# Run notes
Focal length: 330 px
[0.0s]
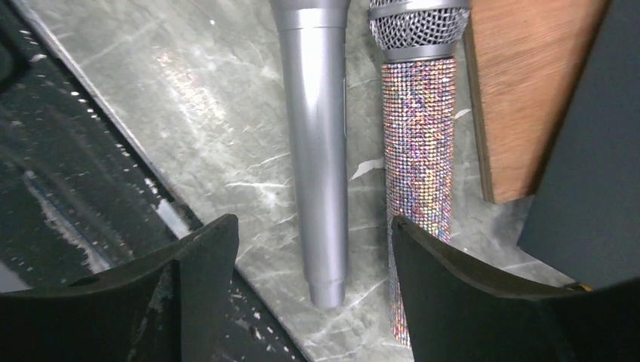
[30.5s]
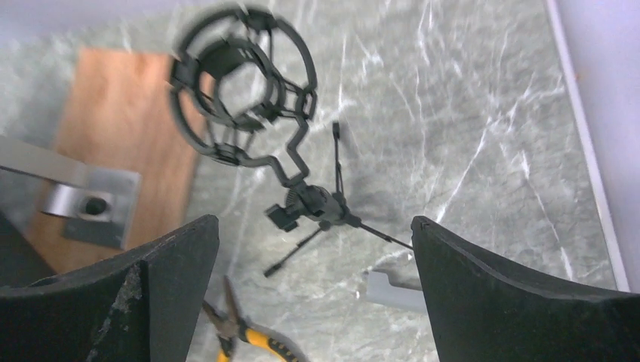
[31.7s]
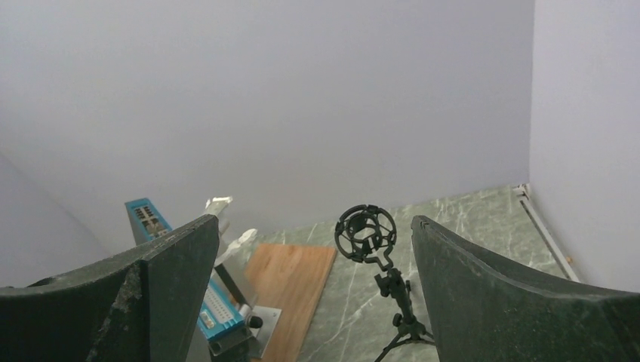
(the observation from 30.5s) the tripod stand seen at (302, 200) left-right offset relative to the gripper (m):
0.01 left
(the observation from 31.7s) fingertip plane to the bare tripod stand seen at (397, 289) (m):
0.10
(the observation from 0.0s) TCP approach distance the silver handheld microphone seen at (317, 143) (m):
0.05
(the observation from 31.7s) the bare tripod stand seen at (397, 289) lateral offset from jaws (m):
0.11 right
